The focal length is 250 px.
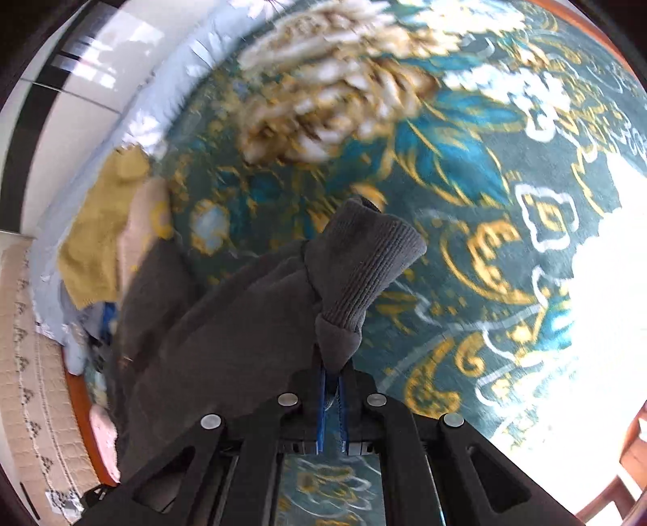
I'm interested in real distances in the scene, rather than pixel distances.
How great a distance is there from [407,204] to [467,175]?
52 millimetres

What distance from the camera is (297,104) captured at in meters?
0.22

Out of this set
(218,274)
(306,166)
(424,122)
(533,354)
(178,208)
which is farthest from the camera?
(178,208)

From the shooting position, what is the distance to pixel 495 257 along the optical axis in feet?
0.44

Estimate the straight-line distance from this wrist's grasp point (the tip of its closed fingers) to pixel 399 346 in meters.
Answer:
0.06

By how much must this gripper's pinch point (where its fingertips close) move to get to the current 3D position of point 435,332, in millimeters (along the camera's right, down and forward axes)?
(69, -5, 18)

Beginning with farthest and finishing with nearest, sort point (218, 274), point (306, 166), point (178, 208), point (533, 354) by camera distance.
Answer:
point (178, 208), point (218, 274), point (306, 166), point (533, 354)

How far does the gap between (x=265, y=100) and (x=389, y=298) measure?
0.29 m

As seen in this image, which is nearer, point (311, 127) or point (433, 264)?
point (433, 264)

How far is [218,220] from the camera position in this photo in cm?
25.6

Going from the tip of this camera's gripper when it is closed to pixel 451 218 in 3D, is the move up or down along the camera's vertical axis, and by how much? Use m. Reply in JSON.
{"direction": "up", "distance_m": 0.081}

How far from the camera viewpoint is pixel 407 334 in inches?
6.14

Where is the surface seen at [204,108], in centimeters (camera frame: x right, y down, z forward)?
(-22.0, -31.5, 32.2)

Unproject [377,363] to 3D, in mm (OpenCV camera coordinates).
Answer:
(35, 55, 163)

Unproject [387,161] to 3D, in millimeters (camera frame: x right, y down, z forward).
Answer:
(47, -95, 172)

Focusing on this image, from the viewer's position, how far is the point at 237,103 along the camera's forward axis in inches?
10.88

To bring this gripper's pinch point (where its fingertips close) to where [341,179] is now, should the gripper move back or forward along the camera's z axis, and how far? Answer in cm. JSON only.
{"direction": "forward", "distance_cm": 6.0}

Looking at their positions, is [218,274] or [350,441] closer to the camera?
[350,441]

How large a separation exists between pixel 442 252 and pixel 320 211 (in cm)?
10.0

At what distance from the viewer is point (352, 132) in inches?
7.40

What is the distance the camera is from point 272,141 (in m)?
0.23

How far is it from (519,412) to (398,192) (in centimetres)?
18.1

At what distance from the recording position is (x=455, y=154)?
5.85 inches

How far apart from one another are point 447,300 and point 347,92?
217 millimetres

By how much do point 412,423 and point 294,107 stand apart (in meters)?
0.29

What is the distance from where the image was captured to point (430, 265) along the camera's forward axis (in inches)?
6.01
